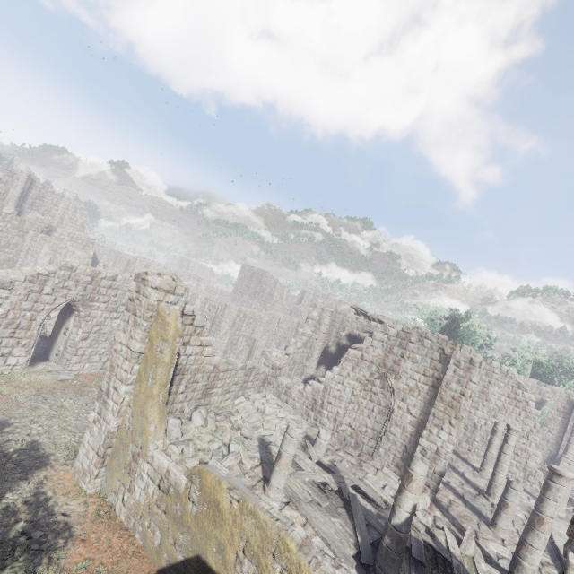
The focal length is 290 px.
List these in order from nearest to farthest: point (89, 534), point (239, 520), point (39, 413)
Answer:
point (239, 520), point (89, 534), point (39, 413)

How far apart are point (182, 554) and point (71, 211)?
42105 millimetres

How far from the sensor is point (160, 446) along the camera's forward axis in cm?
908

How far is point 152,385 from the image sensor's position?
30.2 ft

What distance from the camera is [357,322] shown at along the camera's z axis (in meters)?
26.2

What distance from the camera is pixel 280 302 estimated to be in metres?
48.5

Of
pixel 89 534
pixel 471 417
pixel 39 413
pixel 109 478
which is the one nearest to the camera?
pixel 89 534

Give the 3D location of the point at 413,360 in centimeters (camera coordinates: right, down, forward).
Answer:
(638, 370, 1452)

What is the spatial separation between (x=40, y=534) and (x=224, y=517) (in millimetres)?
5099

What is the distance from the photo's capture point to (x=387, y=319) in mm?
42719

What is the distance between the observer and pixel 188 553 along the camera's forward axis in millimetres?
7223

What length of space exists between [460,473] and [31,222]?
41746 mm

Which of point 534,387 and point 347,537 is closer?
point 347,537

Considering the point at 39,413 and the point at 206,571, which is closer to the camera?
the point at 206,571

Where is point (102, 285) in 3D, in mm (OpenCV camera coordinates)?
(-10937, -80, 17031)

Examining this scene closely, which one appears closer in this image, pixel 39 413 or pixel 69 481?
pixel 69 481

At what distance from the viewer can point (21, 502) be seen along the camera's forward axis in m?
8.27

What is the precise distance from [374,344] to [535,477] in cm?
1495

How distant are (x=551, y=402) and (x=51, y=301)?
38759 mm

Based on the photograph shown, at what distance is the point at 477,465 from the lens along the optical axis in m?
19.3

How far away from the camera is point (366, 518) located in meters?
9.46

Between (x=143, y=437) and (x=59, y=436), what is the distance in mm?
5480

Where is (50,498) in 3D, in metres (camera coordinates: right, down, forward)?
(-7.15, 6.39, 8.69)
